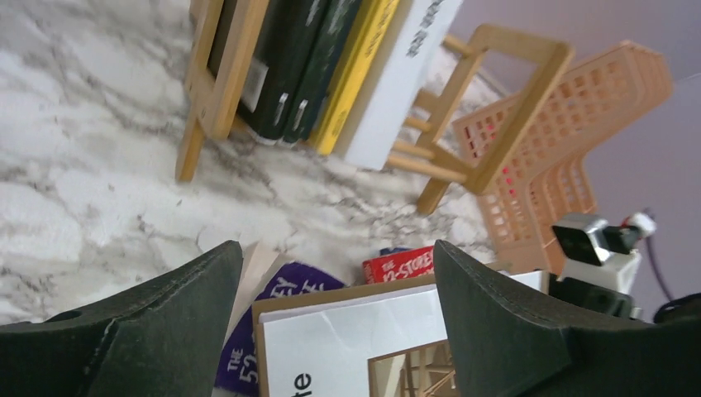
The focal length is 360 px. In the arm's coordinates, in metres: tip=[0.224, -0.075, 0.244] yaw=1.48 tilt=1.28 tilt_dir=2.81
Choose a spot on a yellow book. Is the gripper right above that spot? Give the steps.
Yellow book: pixel (359, 50)
Going straight down, the gripper lands at: (186, 288)
Gap right in the image ≈ 0.049 m
Gap up in the image ≈ 0.158 m
Image right, in the arm's axes = (cos(yaw), sin(yaw)) = (cos(1.48), sin(1.48)) = (0.091, 0.996)
Image up, in the arm's axes = (-sin(yaw), cos(yaw)) = (-0.996, 0.091)
Move = gap right × image right + gap up × image up = 0.049 × (0.091, 0.996) + 0.158 × (-0.996, 0.091) = (-0.153, 0.063) m
Goal = tip + move = (0.224, -0.075) + (-0.153, 0.063) = (0.071, -0.012) m
Length of the move = √((-0.153)² + 0.063²) = 0.165 m
Lined up (within 0.02 m)? 0.165 ≥ 0.02, so no
